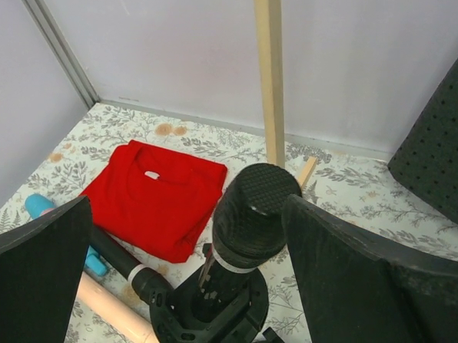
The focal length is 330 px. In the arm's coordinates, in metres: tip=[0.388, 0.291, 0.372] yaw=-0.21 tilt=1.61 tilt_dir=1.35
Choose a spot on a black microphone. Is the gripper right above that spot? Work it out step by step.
Black microphone: at (253, 212)
Spot straight below the gripper: (237, 319)
Error right in the picture ≈ 0.027 m
Error up in the picture ≈ 0.006 m
Picture right, in the arm's axes = (cos(yaw), sin(yaw)) = (cos(-0.21), sin(-0.21)) = (0.978, -0.208)
Picture up, in the arm's axes = (-sin(yaw), cos(yaw)) = (0.208, 0.978)
Move = error right × picture right + error up × picture up = 0.027 × (0.978, -0.208) + 0.006 × (0.208, 0.978) = (0.028, 0.000) m
Target = tip + move = (0.388, 0.291) + (0.028, 0.000) = (0.416, 0.291) m
Distance to move = √(0.028² + 0.000²) = 0.028 m
Lined up (within 0.02 m)? 0.028 ≥ 0.02, so no
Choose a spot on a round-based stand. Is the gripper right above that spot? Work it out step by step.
Round-based stand: at (208, 308)
Spot straight below the gripper: (237, 319)
Error right in the picture ≈ -0.022 m
Error up in the picture ≈ 0.006 m
Picture right, in the arm's axes = (cos(yaw), sin(yaw)) = (cos(-0.21), sin(-0.21)) = (0.978, -0.208)
Picture up, in the arm's axes = (-sin(yaw), cos(yaw)) = (0.208, 0.978)
Move = error right × picture right + error up × picture up = -0.022 × (0.978, -0.208) + 0.006 × (0.208, 0.978) = (-0.020, 0.010) m
Target = tip + move = (0.388, 0.291) + (-0.020, 0.010) = (0.368, 0.301) m
Distance to move = √((-0.020)² + 0.010²) = 0.022 m
Lined up (within 0.02 m)? 0.022 ≥ 0.02, so no
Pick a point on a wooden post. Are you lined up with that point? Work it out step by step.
Wooden post: at (268, 67)
Spot straight below the gripper: (237, 319)
Error right in the picture ≈ 0.059 m
Error up in the picture ≈ 0.168 m
Picture right, in the arm's axes = (cos(yaw), sin(yaw)) = (cos(-0.21), sin(-0.21)) = (0.978, -0.208)
Picture up, in the arm's axes = (-sin(yaw), cos(yaw)) = (0.208, 0.978)
Move = error right × picture right + error up × picture up = 0.059 × (0.978, -0.208) + 0.168 × (0.208, 0.978) = (0.093, 0.152) m
Target = tip + move = (0.388, 0.291) + (0.093, 0.152) = (0.481, 0.443) m
Distance to move = √(0.093² + 0.152²) = 0.178 m
Lined up (within 0.02 m)? 0.178 ≥ 0.02, so no
